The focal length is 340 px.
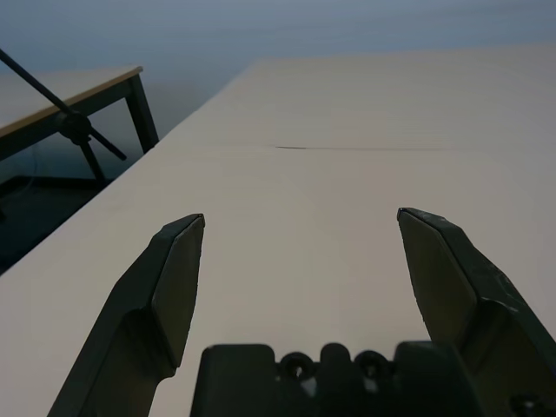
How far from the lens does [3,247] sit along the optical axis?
59.65 inches

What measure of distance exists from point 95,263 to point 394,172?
0.305m

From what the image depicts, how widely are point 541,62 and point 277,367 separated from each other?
0.847 metres

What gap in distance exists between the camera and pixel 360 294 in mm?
235

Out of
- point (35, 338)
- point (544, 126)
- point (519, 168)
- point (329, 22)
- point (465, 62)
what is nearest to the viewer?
point (35, 338)

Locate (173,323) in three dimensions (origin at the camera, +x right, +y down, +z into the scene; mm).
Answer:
(-27, 30, 89)

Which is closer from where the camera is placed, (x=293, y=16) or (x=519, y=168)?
(x=519, y=168)

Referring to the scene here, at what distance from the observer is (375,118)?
510 millimetres

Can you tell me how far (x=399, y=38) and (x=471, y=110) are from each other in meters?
0.523

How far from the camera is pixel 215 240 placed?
29.7 cm

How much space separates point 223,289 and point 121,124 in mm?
1584

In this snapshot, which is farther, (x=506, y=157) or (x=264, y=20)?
(x=264, y=20)

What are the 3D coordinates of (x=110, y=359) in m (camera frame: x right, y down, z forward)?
(-0.033, 0.030, 0.068)

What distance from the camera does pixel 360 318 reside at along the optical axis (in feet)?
0.717

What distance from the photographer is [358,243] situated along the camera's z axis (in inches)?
10.99

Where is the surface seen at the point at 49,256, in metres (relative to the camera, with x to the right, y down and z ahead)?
(-0.198, 0.040, 0.295)

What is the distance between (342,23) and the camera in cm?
95.4

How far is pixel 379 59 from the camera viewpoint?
32.92 inches

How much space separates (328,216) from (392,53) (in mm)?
738

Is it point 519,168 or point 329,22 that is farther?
point 329,22

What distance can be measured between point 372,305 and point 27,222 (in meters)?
1.944

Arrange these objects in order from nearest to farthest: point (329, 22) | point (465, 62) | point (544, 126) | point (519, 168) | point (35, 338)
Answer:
point (35, 338), point (519, 168), point (544, 126), point (465, 62), point (329, 22)

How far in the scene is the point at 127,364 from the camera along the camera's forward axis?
0.074m
